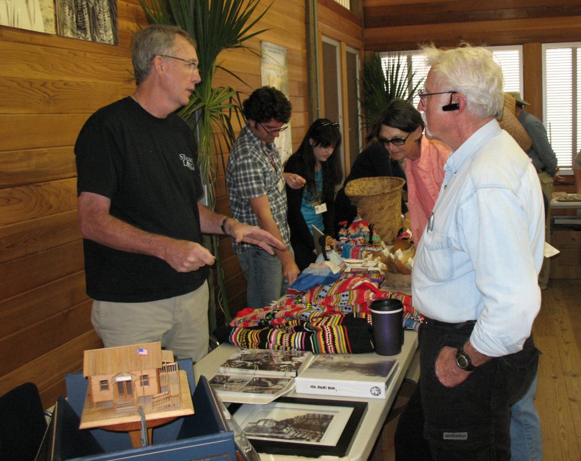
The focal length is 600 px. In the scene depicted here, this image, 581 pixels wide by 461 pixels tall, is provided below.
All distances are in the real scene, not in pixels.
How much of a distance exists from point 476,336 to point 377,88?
255 inches

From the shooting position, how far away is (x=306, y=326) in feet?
6.36

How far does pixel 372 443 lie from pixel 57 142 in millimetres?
1719

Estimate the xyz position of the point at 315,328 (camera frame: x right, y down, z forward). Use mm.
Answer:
(79, 312, 1912)

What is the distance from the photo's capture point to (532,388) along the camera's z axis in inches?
79.7

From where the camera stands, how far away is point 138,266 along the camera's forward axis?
1.92 metres

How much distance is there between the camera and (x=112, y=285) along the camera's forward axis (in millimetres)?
1894

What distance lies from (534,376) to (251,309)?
1.01 meters

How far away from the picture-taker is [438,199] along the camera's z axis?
1.58m

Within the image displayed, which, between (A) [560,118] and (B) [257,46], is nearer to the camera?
(B) [257,46]

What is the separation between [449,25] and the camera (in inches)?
308

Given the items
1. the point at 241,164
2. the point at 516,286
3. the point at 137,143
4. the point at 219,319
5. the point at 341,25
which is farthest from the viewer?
the point at 341,25

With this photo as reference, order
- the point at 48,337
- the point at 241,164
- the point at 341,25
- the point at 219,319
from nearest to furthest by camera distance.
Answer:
the point at 48,337, the point at 241,164, the point at 219,319, the point at 341,25

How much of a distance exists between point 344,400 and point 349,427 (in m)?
0.17

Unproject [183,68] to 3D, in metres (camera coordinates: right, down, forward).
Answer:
(-0.36, -0.55, 2.03)

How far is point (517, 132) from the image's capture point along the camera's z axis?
199 inches

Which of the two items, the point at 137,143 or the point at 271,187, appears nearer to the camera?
the point at 137,143

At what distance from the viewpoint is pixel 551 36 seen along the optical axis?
7.50 m

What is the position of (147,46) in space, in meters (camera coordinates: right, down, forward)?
(-0.48, -0.62, 2.00)

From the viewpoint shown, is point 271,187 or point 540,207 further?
point 271,187

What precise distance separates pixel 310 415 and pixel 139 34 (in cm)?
139

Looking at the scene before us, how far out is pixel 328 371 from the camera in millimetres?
1676

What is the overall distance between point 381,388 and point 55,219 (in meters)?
1.50
